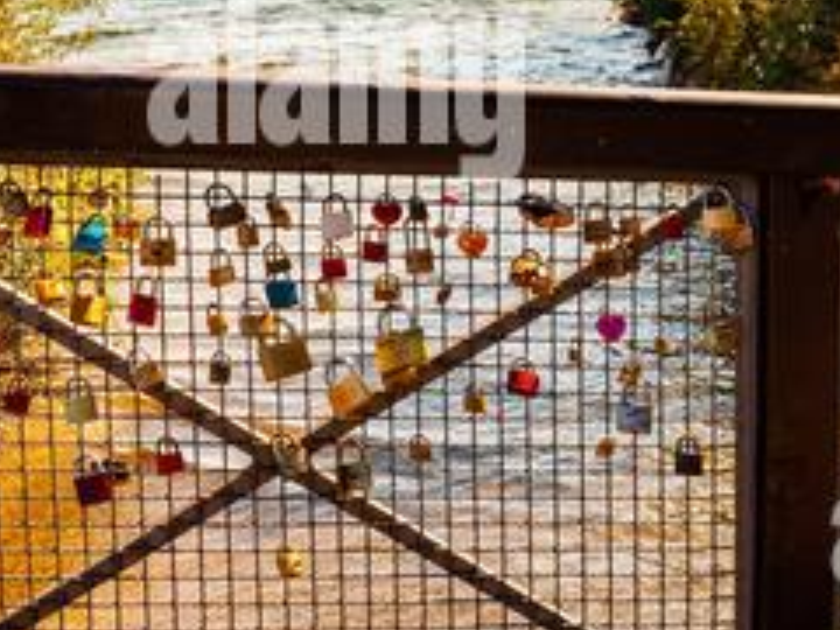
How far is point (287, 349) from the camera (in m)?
3.14
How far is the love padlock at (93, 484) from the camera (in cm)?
323.4
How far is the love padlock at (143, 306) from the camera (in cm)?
307.4
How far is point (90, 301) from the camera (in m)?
3.20
